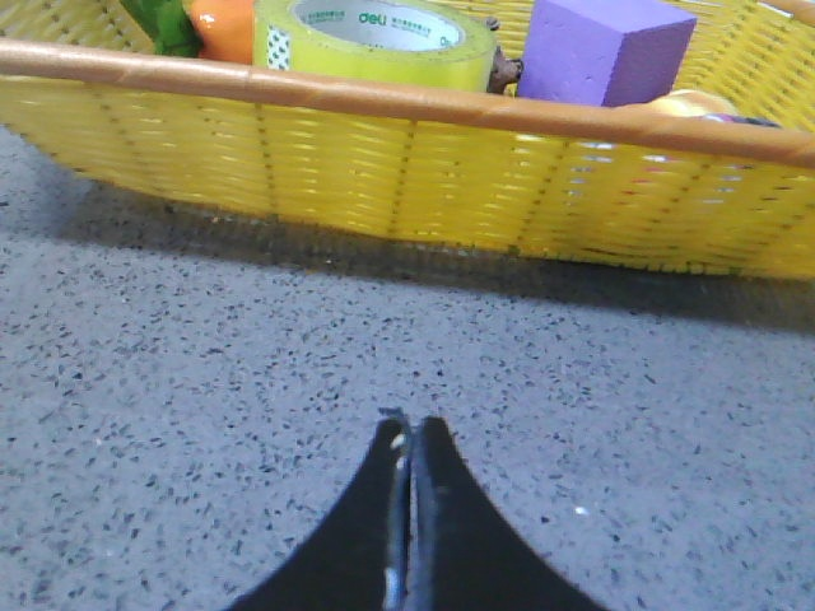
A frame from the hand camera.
What's the straight-line gap from fingertip to the orange carrot toy in cm? Round it. -> Roughly 27 cm.
Is moving up or moving down in the wrist cam view what aims the gripper at the purple foam block? -> Up.
Measured only along the gripper's pointing direction, how far away from the fingertips is the purple foam block in cm? Round it. -> Roughly 23 cm.
The purple foam block: left or right of the hand? -> Right.
